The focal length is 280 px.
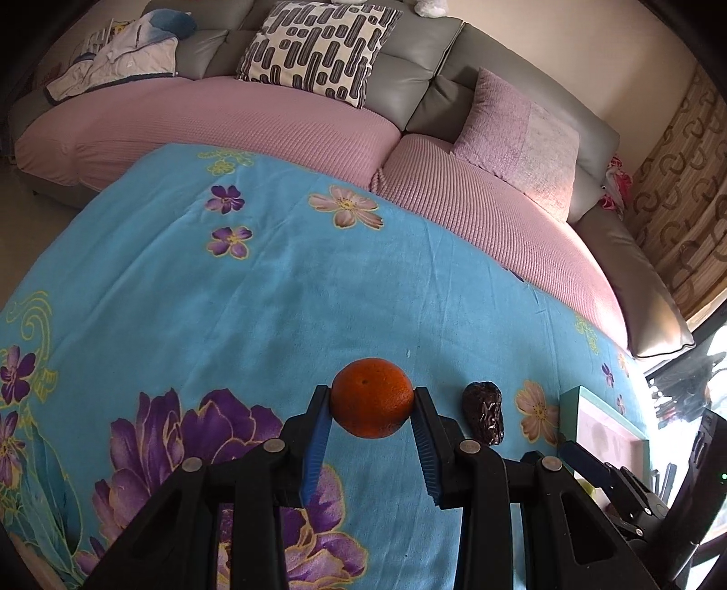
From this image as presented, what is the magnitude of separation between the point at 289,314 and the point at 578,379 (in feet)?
1.23

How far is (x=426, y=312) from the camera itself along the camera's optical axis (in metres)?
0.26

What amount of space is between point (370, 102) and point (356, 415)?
0.88 metres

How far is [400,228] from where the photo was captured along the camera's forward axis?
0.32 metres

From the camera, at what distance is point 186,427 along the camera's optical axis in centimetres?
13.4

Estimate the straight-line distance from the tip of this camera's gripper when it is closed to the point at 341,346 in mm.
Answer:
82

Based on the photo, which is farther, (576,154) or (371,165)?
(576,154)

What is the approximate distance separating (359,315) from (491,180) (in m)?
0.57

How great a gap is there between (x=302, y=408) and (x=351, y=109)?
71.5cm

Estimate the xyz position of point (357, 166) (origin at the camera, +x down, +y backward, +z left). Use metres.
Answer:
(-0.258, -0.420, 0.018)

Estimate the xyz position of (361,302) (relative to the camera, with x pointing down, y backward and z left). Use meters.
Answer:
(-0.015, -0.238, 0.005)

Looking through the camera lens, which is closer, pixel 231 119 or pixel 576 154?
pixel 231 119

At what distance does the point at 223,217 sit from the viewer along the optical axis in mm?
228

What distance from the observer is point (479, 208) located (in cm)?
44.6

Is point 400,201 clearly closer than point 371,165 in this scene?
Yes

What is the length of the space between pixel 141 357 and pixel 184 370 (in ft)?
0.12

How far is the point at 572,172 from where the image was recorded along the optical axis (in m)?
0.59

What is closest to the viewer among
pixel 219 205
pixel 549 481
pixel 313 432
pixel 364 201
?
pixel 549 481

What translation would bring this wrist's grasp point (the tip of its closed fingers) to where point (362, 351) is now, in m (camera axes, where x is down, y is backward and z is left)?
(-0.011, -0.083, 0.004)

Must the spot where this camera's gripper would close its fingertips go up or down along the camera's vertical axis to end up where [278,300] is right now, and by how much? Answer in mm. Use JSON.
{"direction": "up", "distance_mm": 50}

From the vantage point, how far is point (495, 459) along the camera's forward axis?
0.07m

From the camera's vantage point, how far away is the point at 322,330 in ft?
0.69

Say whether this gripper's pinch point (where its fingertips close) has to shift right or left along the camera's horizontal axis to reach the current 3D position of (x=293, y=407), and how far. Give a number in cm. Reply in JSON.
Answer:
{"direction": "left", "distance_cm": 4.8}

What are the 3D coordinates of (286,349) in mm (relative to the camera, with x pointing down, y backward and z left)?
(21, -192, 58)

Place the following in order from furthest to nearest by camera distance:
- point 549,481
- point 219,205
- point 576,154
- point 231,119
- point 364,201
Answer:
point 576,154, point 231,119, point 364,201, point 219,205, point 549,481

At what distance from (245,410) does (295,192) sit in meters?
0.24

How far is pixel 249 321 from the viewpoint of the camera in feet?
0.62
